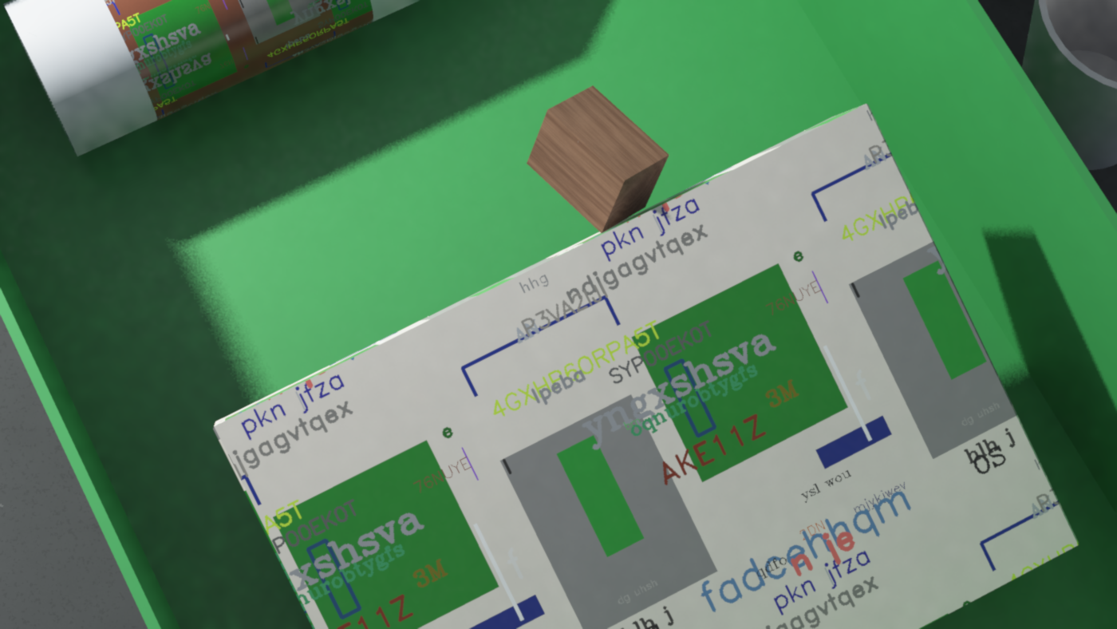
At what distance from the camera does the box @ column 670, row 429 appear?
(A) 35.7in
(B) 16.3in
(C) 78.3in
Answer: A
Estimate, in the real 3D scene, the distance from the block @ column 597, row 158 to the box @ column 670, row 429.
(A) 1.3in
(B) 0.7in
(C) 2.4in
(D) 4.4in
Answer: D
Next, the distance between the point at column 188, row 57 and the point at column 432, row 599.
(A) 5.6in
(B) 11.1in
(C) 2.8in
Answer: B
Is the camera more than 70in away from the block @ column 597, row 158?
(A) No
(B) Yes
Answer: A
